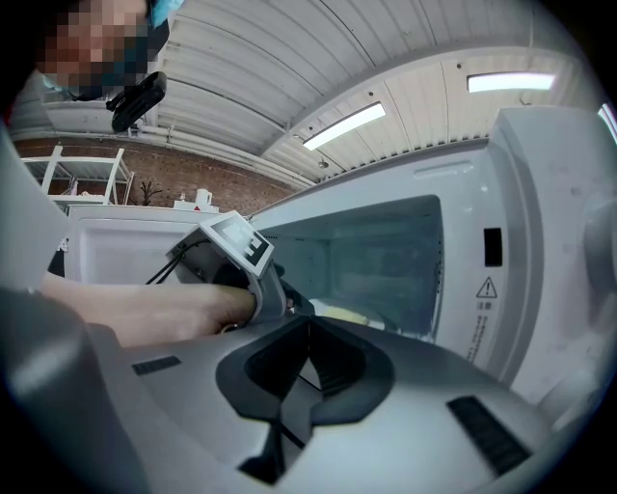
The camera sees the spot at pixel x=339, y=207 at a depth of 11.6 cm.
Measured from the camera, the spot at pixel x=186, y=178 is 161.1 cm away.
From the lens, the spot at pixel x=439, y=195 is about 6.5 cm away.
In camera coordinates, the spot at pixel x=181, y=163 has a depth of 153.7 cm.
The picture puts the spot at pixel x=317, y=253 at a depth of 40.0 cm.
